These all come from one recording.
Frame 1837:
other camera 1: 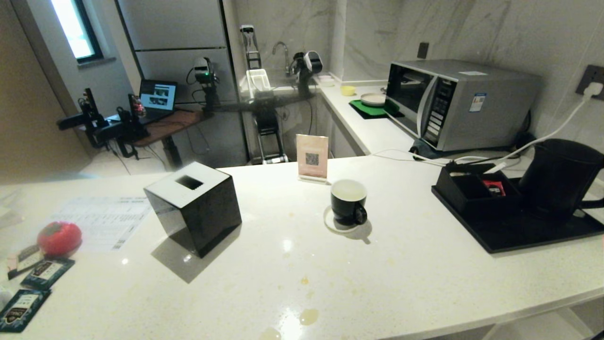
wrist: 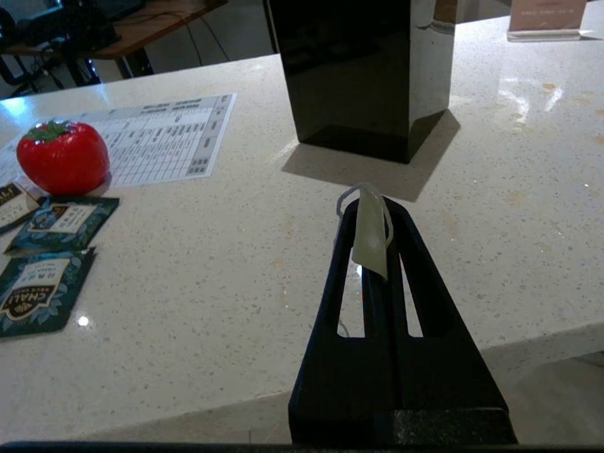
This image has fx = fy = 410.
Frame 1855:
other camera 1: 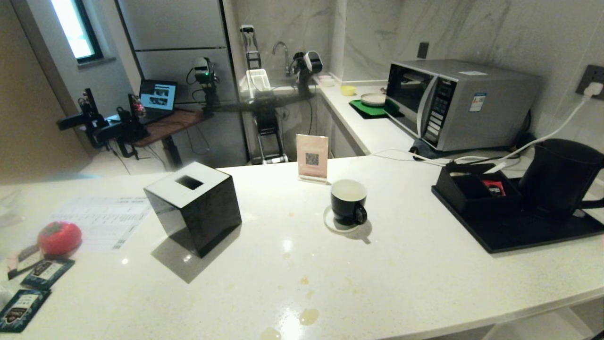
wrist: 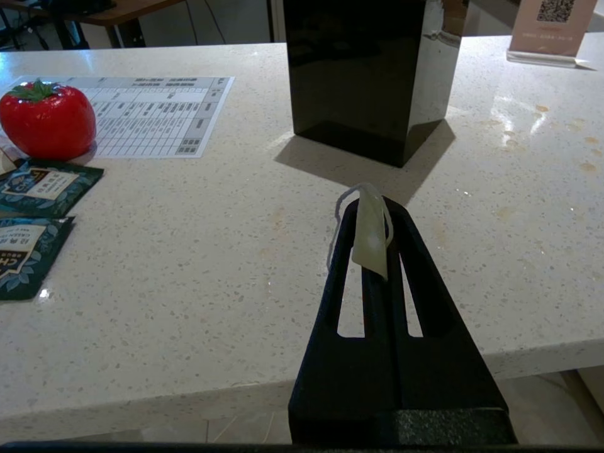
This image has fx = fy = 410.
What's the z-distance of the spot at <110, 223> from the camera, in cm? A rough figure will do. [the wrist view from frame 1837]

Estimated at 39 cm.

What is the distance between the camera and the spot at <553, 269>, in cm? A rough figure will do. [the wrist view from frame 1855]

Estimated at 29 cm.

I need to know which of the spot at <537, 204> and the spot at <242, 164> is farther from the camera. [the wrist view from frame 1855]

The spot at <242, 164> is farther.

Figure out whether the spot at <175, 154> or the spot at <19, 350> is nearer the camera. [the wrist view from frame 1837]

The spot at <19, 350> is in front.

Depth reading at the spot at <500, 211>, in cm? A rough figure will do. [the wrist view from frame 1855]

Approximately 34 cm.

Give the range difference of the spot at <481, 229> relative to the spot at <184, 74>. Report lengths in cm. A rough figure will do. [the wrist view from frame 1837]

Approximately -37 cm.

